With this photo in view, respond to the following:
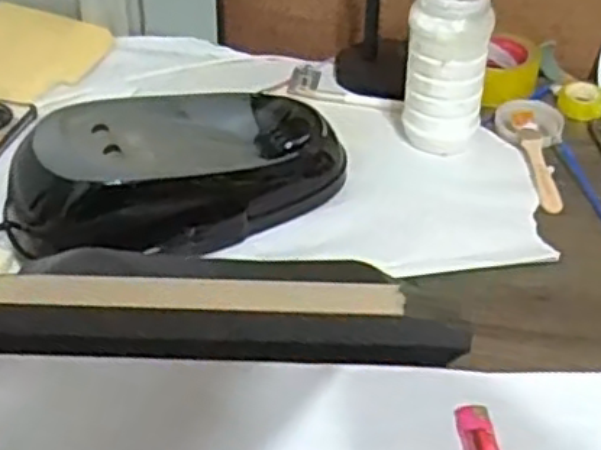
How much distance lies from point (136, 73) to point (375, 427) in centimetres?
53.1

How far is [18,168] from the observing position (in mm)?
706

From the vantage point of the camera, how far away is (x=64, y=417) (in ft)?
1.954

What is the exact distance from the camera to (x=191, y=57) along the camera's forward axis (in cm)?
98.5

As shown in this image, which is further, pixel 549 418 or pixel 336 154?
pixel 336 154

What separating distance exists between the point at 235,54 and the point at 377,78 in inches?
7.12

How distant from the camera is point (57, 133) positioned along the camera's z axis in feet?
2.295

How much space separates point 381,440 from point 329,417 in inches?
1.61

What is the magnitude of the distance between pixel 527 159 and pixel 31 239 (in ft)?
1.537

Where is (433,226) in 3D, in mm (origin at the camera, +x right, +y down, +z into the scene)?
(121, 1, 748)

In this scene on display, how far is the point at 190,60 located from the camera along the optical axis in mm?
980

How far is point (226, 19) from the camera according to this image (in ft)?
3.359

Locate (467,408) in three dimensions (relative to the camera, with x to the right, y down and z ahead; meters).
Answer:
(0.120, 0.132, 0.599)

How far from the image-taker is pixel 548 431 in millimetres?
578

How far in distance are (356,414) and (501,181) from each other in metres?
0.310

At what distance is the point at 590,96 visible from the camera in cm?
89.3

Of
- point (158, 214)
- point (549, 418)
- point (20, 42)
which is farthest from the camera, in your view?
point (20, 42)

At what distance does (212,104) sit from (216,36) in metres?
0.161

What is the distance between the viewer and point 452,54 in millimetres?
768

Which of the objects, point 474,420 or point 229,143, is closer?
point 474,420

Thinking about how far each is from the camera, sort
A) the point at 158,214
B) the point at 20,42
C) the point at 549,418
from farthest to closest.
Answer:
the point at 20,42, the point at 158,214, the point at 549,418

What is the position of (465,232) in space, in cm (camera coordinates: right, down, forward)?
(14.9, 0.6, 74.2)
